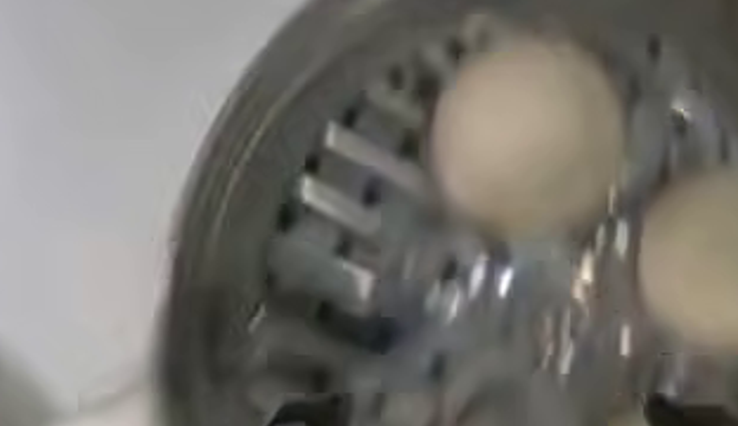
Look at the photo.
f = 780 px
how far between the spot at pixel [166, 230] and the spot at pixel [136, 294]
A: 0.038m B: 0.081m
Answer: A
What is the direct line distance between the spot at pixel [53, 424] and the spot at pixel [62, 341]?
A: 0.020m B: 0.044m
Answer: B
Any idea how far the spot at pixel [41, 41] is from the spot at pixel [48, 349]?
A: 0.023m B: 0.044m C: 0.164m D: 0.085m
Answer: C
